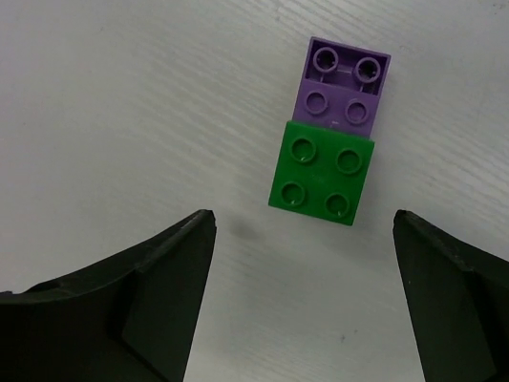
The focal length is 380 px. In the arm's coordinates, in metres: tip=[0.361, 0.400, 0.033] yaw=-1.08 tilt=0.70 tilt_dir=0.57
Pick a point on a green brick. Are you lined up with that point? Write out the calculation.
Green brick: at (323, 163)
Spot straight below the gripper: (306, 204)
Gap right in the picture ≈ 0.009 m
Gap up in the picture ≈ 0.025 m
Picture right, in the arm's axes = (cos(yaw), sin(yaw)) = (cos(-1.08), sin(-1.08)) = (0.471, -0.882)
Picture up, in the arm's axes = (-sin(yaw), cos(yaw)) = (0.882, 0.471)
Move = gap right × picture right + gap up × picture up = 0.009 × (0.471, -0.882) + 0.025 × (0.882, 0.471) = (0.026, 0.004) m
Target = tip + move = (0.361, 0.400) + (0.026, 0.004) = (0.387, 0.404) m
Length of the move = √(0.026² + 0.004²) = 0.026 m
Lined up (within 0.02 m)? 0.026 ≥ 0.02, so no
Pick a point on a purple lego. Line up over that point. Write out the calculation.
Purple lego: at (342, 79)
Spot straight below the gripper: (306, 204)
Gap right in the picture ≈ 0.015 m
Gap up in the picture ≈ 0.054 m
Picture right, in the arm's axes = (cos(yaw), sin(yaw)) = (cos(-1.08), sin(-1.08)) = (0.471, -0.882)
Picture up, in the arm's axes = (-sin(yaw), cos(yaw)) = (0.882, 0.471)
Move = gap right × picture right + gap up × picture up = 0.015 × (0.471, -0.882) + 0.054 × (0.882, 0.471) = (0.055, 0.012) m
Target = tip + move = (0.361, 0.400) + (0.055, 0.012) = (0.416, 0.412) m
Length of the move = √(0.055² + 0.012²) = 0.056 m
Lined up before moving (within 0.02 m)? 0.056 ≥ 0.02, so no
